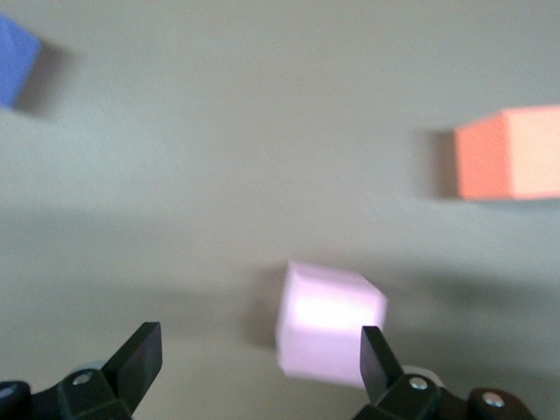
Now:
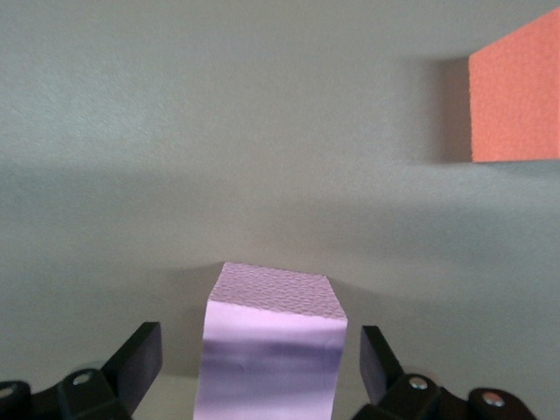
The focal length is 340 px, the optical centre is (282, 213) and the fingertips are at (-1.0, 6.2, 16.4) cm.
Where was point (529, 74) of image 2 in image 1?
[493, 148]
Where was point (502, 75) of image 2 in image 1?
[478, 146]
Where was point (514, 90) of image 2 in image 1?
[485, 157]
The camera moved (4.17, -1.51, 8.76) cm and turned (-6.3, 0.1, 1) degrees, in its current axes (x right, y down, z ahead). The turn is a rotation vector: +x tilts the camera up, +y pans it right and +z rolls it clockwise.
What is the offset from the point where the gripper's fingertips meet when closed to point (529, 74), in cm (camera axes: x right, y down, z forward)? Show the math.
Match in image 1: (493, 148)
Lens distortion: small
With the camera's turn undone = (493, 148) rotated by (6.3, -0.1, -1) degrees = (497, 105)
Disparity in x = 497 - 529 = -32 px
Pixels from centre = 497 - 282 = 215 px
Depth = (focal length * move right - pixels from centre * move ahead) / disparity = (340 * 4.17 - 215 * 8.76) / (-32) = (1417.8 - 1883.4) / (-32) = -465.6 / (-32) = 14.6 cm
Right of the camera ≈ 10.7 cm
Down from the camera ≈ -6.1 cm
Offset = (right, down, depth) - fingertips = (10.7, -6.1, 14.6) - (-1.0, 6.2, 16.4) = (11.7, -12.3, -1.8) cm
Is that point where the fingertips would close? no
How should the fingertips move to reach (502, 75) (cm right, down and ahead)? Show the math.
Match in image 1: (478, 146)
Lens distortion: small
With the camera's turn undone = (478, 146) rotated by (6.3, -0.1, -1) degrees = (481, 103)
Disparity in y = 103 - 75 = 28 px
Pixels from centre = 103 - 213 = -110 px
Depth = (focal length * move down - pixels from centre * move ahead) / disparity = (340 * (-1.51) - (-110) * 8.76) / 28 = (-513.4 - (-963.6)) / 28 = 450.2 / 28 = 16.1 cm
Right of the camera = (x - centre x) * depth / focal length = (502 - 282) * 16.1 / 340 = 10.4 cm
Down from the camera = (y - centre y) * depth / focal length = (75 - 213) * 16.1 / 340 = -6.5 cm
Offset = (right, down, depth) - fingertips = (10.4, -6.5, 16.1) - (-1.0, 6.2, 16.4) = (11.4, -12.7, -0.3) cm
Is that point where the fingertips would close? no
